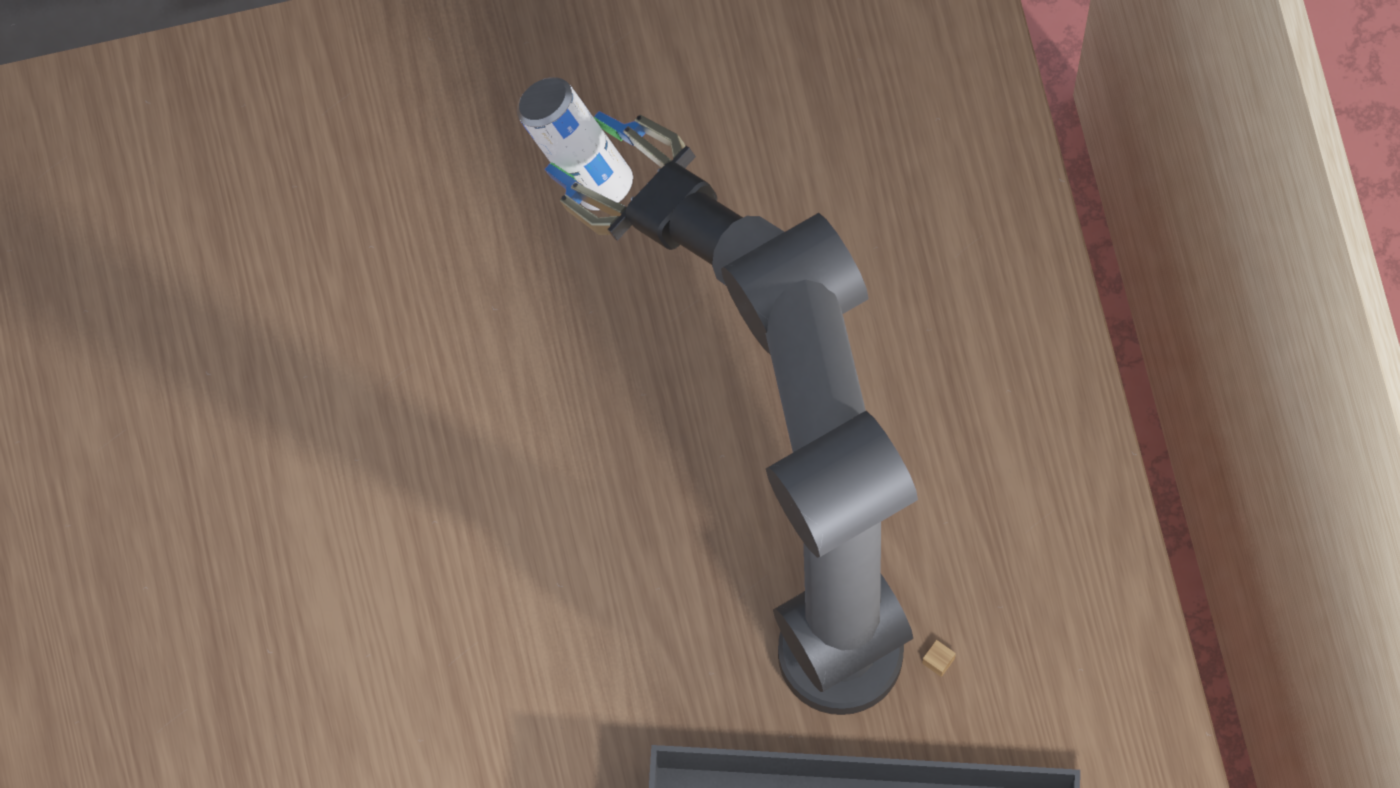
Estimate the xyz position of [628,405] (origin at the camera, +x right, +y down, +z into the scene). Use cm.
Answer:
(-6.5, 1.0, 545.9)

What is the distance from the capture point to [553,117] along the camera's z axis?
16.970 feet

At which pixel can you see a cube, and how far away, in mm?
(939, 658), 5373 mm

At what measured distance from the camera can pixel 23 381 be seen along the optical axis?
546.6 centimetres

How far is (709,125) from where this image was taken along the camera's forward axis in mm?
5531

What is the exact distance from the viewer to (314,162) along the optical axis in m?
5.52

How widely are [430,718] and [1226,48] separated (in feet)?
3.07

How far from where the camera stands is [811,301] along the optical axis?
4974mm

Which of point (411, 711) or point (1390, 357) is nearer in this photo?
point (1390, 357)

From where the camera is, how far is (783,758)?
5296mm

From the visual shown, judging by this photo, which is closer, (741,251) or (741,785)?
(741,251)

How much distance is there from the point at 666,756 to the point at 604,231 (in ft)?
1.61

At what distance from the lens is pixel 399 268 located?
5.50 metres

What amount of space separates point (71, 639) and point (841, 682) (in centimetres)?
69.6

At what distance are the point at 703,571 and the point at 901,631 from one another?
0.791 ft

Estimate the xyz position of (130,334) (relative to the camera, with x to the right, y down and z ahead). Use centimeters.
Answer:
(-52.1, -5.4, 547.8)

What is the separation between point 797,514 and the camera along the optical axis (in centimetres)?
485.5
